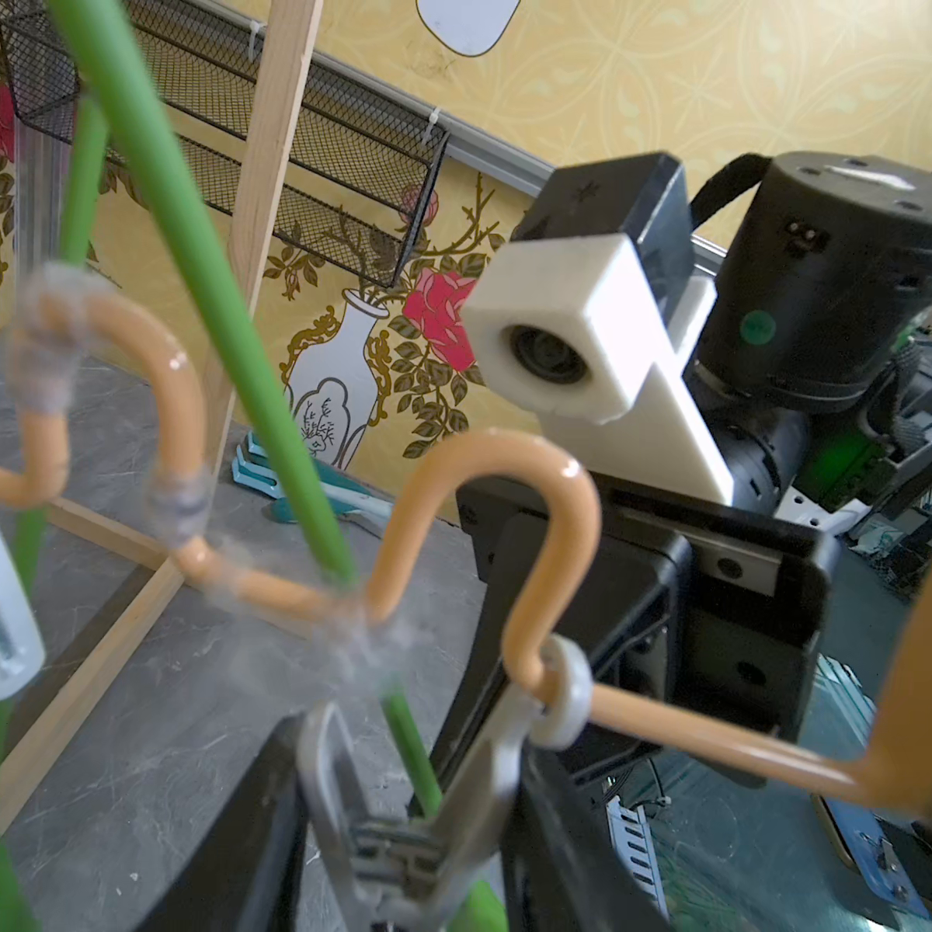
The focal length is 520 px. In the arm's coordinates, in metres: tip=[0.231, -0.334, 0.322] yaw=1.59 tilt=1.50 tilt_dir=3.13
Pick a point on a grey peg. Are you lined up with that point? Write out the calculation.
Grey peg: at (451, 814)
Where the gripper would land if it went straight down: (394, 745)
Offset right in the picture ≈ 0.008 m
Offset up in the picture ≈ -0.012 m
Picture right, in the arm's axes = (cos(yaw), sin(yaw)) = (cos(1.59), sin(1.59)) = (-0.019, 1.000)
Picture up, in the arm's axes = (-sin(yaw), cos(yaw)) = (-1.000, -0.019)
Move = offset right × picture right + offset up × picture up = 0.008 × (-0.019, 1.000) + (-0.012) × (-1.000, -0.019) = (0.012, 0.008) m
Goal = tip + move = (0.231, -0.334) + (0.012, 0.008) = (0.243, -0.326) m
Length of the move = √(0.012² + 0.008²) = 0.014 m
Lined up (within 0.02 m)? 0.014 < 0.02, so yes
